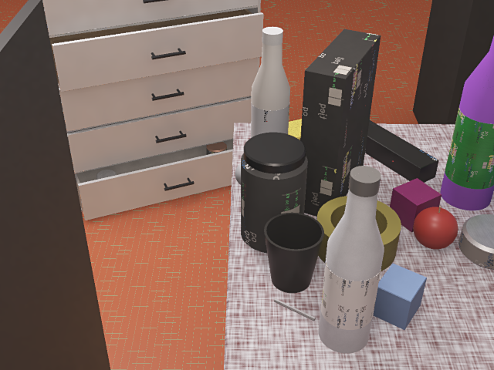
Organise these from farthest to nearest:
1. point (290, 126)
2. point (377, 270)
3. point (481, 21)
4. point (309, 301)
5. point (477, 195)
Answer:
point (481, 21)
point (290, 126)
point (477, 195)
point (309, 301)
point (377, 270)

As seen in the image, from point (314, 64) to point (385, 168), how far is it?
0.287 metres

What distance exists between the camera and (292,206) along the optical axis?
827mm

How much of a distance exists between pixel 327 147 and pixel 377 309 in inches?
9.03

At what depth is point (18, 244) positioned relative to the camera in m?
0.943

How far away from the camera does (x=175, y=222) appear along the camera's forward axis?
2106mm

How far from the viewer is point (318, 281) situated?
0.829 metres

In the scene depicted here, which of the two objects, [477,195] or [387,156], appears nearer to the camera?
[477,195]

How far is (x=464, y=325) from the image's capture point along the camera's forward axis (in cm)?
76.9

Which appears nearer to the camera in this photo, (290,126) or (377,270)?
(377,270)

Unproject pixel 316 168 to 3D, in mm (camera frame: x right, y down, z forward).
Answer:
(97, -23, 894)

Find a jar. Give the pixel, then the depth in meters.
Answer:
(270, 183), 0.798 meters

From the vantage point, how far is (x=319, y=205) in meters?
0.926

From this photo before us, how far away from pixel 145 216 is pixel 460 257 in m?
1.409

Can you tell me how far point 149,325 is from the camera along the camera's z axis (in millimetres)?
1738

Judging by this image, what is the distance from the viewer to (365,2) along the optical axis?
12.607 feet

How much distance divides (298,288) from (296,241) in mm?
63

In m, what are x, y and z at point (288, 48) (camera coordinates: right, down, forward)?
(0.213, -0.702, 3.272)
